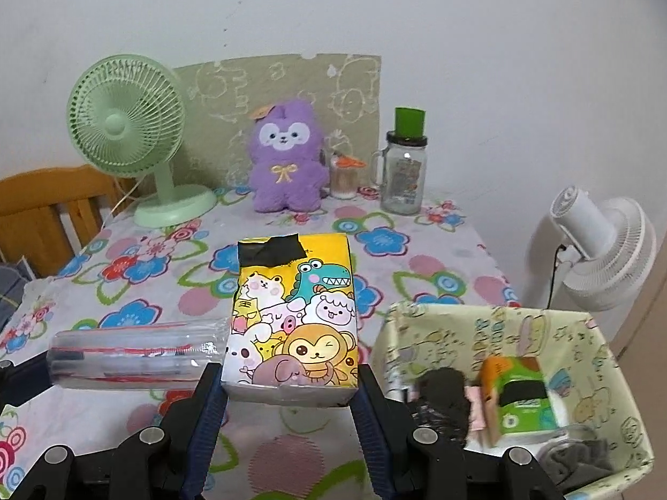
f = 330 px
**Question:** is the purple plush toy at (288,174) thinner than 20 centimetres across
Return a boolean.
**Answer:** true

**Question:** how wide the yellow cartoon-animal tissue pack at (291,351) is? Use a full sentence.
**Answer:** The width across the yellow cartoon-animal tissue pack at (291,351) works out to 4.7 centimetres.

**Question:** Estimate how far from the lens the purple plush toy at (288,174) is. Use a full sentence.
**Answer:** The estimated depth of the purple plush toy at (288,174) from the camera is 54.0 centimetres.

